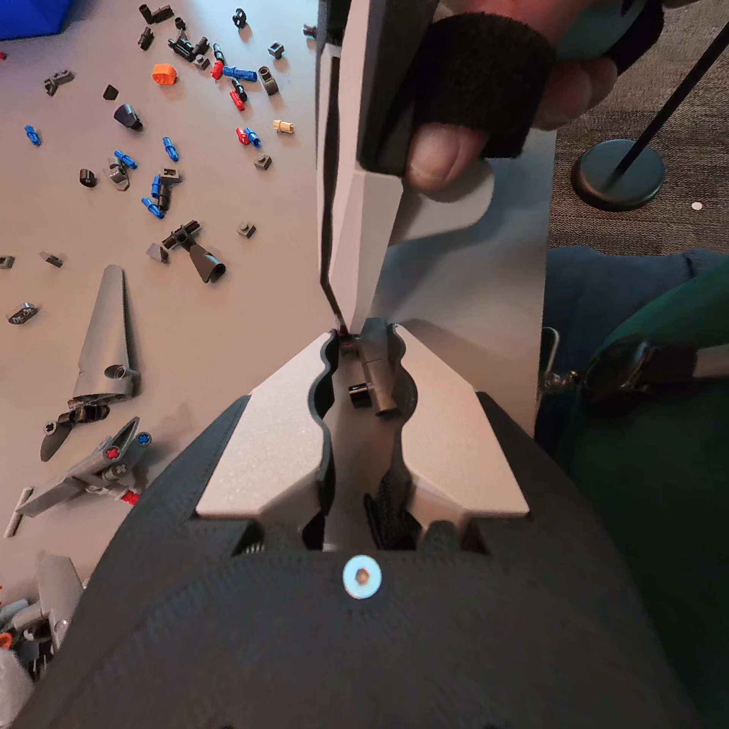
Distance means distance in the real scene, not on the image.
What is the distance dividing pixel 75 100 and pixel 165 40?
0.081 metres

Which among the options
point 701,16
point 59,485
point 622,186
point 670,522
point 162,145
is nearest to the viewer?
point 670,522

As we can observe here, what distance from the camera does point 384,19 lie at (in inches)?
2.53

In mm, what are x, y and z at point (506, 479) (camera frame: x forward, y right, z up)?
(69, 32, -26)

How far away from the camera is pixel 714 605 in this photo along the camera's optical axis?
8.4 cm

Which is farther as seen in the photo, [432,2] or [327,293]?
[327,293]

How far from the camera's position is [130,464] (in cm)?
13.6

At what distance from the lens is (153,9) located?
0.793ft

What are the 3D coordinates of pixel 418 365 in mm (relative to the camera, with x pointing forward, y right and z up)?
(106, 19, 0)

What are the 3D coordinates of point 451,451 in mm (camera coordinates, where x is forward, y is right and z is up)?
(75, 21, -21)

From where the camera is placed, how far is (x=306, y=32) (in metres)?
0.205

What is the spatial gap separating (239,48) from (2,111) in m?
0.197

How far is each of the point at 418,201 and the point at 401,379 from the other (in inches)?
2.46

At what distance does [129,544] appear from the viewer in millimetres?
57

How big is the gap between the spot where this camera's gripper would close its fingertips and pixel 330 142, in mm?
78

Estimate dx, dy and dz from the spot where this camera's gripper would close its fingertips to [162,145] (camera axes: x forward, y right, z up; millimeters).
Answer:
(54, -136, 132)

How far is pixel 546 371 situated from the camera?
5.85 inches

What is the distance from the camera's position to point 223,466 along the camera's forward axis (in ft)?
0.235

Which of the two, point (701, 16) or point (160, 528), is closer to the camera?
point (160, 528)

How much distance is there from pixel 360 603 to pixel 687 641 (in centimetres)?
10.9

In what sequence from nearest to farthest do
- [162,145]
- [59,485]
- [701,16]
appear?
[59,485] → [162,145] → [701,16]

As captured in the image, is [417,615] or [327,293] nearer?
[417,615]

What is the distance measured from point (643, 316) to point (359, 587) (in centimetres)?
18.5

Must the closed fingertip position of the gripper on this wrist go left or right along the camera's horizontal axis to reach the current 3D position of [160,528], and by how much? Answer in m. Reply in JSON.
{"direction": "left", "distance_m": 0.040}

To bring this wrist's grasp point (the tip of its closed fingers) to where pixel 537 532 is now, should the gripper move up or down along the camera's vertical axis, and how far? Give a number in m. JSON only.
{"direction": "down", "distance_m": 0.048}

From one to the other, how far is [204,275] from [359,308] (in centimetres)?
10.1

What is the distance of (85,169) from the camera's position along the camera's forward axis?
21.1 centimetres
